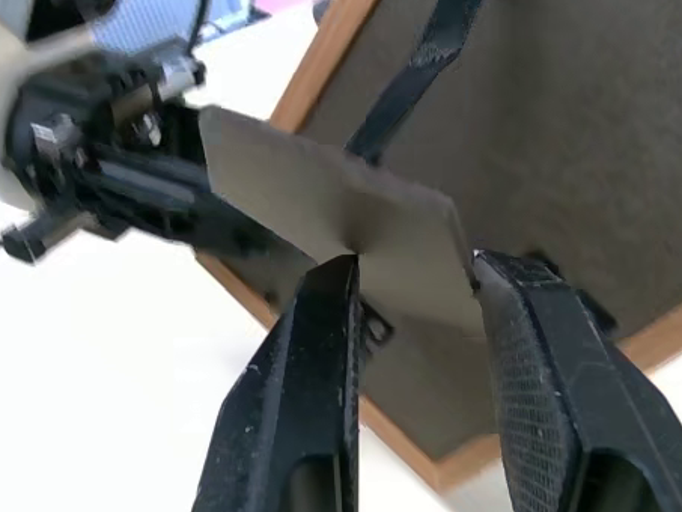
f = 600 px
In this image, the depth of the grey prop leg at (x=337, y=205) is roughly 9.2 cm.
As for the surface at (x=350, y=330) and the surface at (x=337, y=50), the farther away is the surface at (x=337, y=50).
Comparing how far the surface at (x=259, y=378) and the surface at (x=232, y=136) are from the camera, the nearer is the surface at (x=259, y=378).
Between the surface at (x=544, y=342) and the surface at (x=481, y=271), the one lying at greater depth is the surface at (x=481, y=271).
The distance between the camera and the surface at (x=494, y=336) comes out to 8.5 cm.
